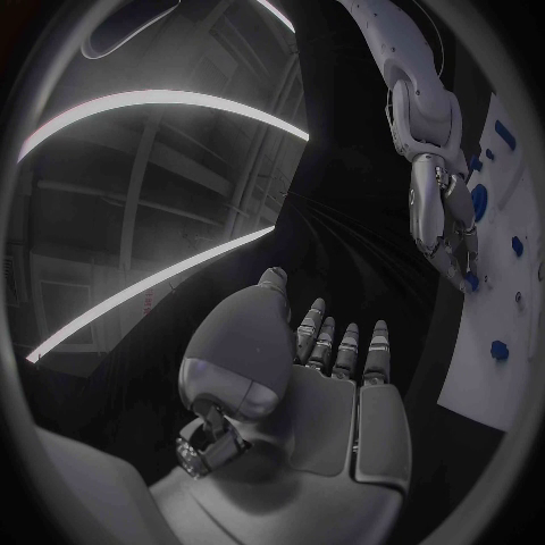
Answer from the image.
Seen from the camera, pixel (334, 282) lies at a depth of 89.1 cm.
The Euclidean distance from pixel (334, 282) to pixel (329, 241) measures 25.8 cm.
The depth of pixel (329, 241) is 101.8 cm.
